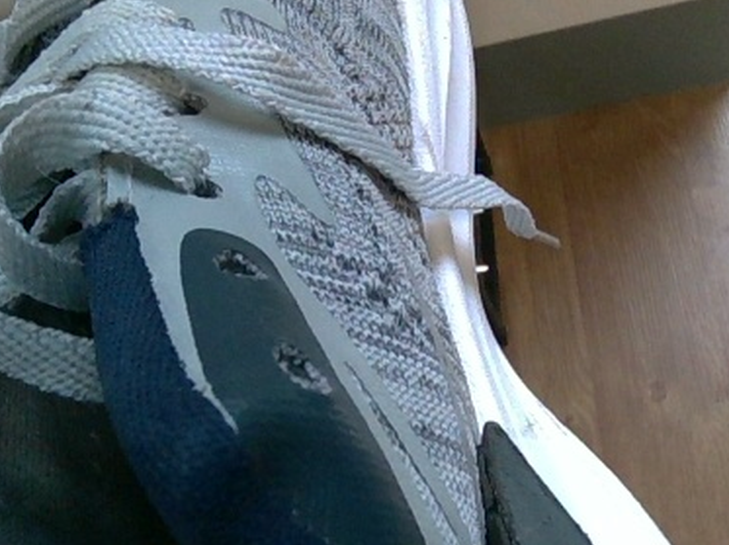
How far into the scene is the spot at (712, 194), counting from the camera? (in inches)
25.6
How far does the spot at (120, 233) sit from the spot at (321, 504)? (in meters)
0.030
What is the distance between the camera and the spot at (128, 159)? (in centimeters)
7.6
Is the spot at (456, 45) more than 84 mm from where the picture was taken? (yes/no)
yes
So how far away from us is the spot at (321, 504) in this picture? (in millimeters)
61
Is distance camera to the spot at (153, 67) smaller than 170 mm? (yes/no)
yes
